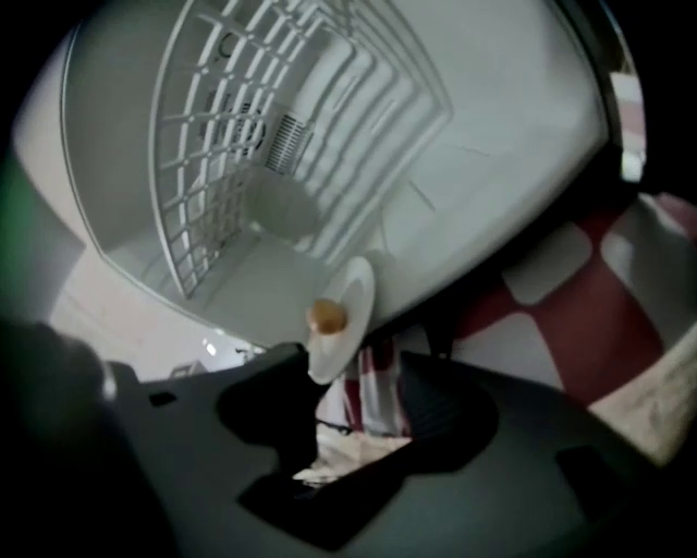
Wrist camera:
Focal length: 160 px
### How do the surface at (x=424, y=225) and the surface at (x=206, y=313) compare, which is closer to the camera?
surface at (x=424, y=225)

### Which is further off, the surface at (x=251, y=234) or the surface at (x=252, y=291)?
surface at (x=251, y=234)

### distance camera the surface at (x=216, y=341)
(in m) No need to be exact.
3.26

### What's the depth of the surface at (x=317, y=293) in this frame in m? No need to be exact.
0.29

